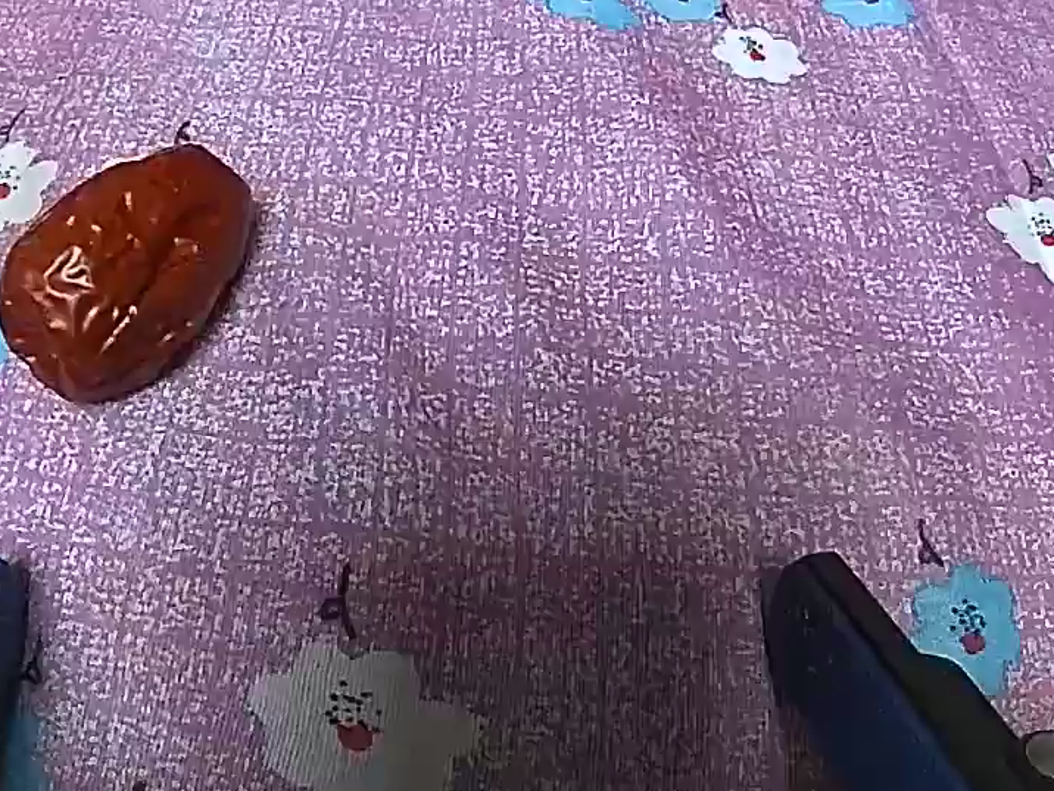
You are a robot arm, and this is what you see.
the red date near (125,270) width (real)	2.9 cm.
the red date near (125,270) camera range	12.0 cm.
